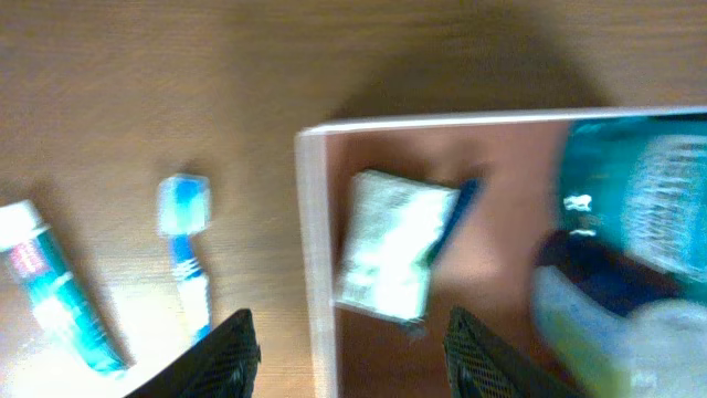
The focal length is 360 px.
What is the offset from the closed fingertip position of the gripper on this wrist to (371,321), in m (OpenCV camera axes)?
(0.014, 0.056, 0.170)

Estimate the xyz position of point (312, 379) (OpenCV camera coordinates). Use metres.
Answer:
(-0.033, 0.140, 0.278)

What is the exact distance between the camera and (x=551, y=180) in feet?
0.785

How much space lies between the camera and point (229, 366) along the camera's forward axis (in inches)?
2.93

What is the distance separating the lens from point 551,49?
0.222 metres

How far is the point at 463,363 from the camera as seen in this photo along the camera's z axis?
0.266 feet

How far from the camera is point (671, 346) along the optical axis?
6.09 inches

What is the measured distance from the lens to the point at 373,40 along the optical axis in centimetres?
22.1

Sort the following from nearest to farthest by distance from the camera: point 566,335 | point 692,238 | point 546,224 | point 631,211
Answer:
point 692,238 → point 631,211 → point 566,335 → point 546,224

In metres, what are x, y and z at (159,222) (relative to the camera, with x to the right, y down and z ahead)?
(-0.135, 0.016, 0.247)

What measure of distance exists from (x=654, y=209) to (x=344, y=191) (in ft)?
0.538

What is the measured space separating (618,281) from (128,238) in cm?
30.6

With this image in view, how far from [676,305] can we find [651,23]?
0.171 m

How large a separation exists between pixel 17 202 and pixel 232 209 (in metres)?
0.149

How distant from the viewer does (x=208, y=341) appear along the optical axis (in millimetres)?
74

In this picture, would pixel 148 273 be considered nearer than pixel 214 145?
No

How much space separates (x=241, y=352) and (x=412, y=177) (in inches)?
6.99

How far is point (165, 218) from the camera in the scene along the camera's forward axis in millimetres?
245

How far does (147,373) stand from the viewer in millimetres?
276

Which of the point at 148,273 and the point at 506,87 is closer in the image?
the point at 506,87

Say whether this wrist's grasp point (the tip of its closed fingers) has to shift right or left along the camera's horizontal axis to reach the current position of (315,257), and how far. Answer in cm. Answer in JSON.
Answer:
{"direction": "left", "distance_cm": 2.6}

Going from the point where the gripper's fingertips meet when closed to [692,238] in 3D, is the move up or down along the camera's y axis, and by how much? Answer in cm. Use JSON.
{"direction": "up", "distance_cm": 1.8}

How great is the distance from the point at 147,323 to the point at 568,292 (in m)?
0.288

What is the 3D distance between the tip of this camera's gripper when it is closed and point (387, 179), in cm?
12.3

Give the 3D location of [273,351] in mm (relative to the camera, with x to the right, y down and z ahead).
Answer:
(-61, 115, 271)

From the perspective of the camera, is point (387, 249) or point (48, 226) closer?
point (387, 249)

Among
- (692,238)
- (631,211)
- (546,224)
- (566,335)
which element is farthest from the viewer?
(546,224)
